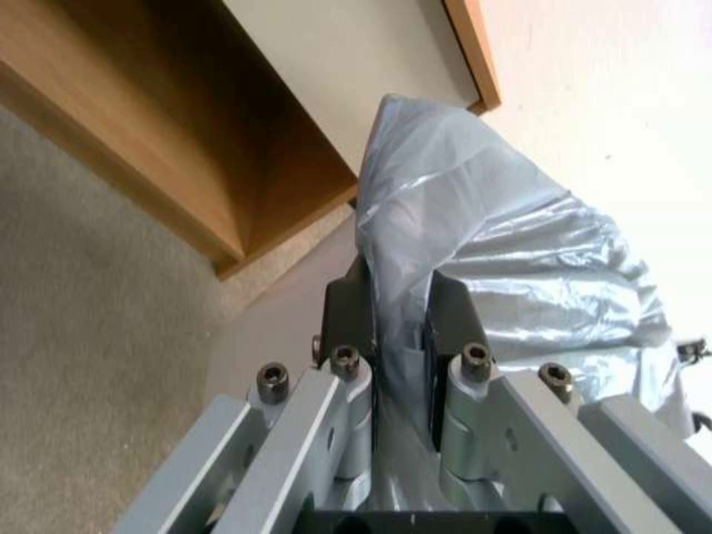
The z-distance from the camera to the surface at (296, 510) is 7 cm.
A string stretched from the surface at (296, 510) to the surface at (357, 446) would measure 3 cm.
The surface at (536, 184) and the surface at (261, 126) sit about 56 cm from each other.
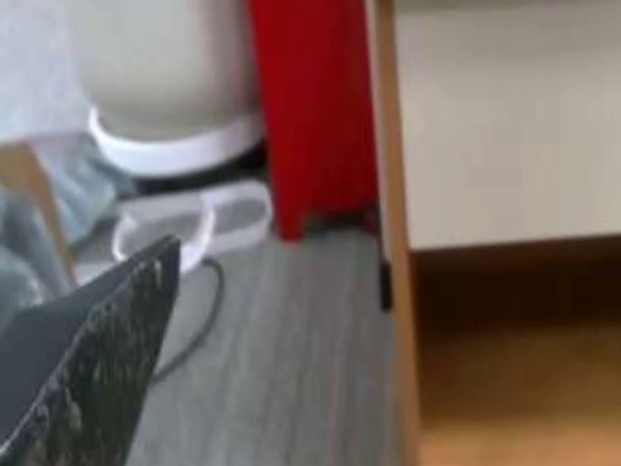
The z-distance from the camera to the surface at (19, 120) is 161 cm.
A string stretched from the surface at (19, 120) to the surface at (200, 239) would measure 74 cm.
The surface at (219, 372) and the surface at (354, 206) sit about 31 cm from each other.
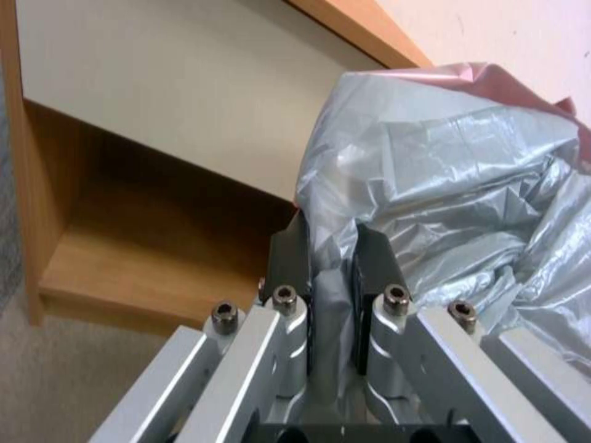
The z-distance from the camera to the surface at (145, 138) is 29 cm.
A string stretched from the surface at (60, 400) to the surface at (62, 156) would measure 23 cm.
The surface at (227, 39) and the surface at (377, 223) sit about 19 cm from each other.
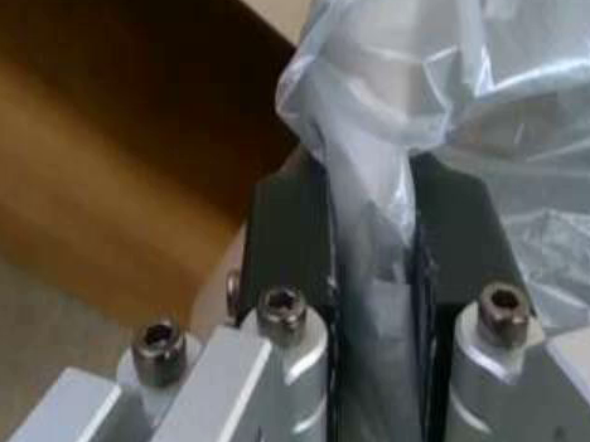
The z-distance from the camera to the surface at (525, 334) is 9 cm.
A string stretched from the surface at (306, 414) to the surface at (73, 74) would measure 44 cm.
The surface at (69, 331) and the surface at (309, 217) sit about 41 cm from each other.
